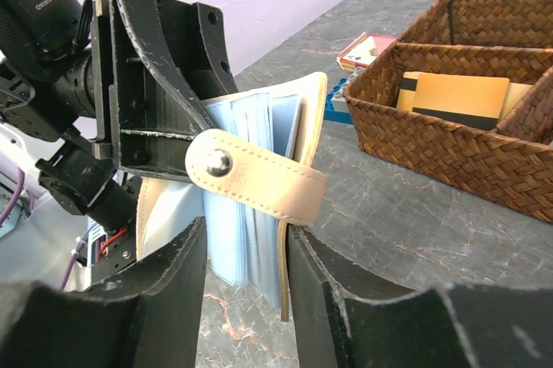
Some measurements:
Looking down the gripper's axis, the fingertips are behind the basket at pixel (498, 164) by 8.3 centimetres.
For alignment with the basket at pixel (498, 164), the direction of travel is right.
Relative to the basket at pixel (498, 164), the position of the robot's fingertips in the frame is lower.
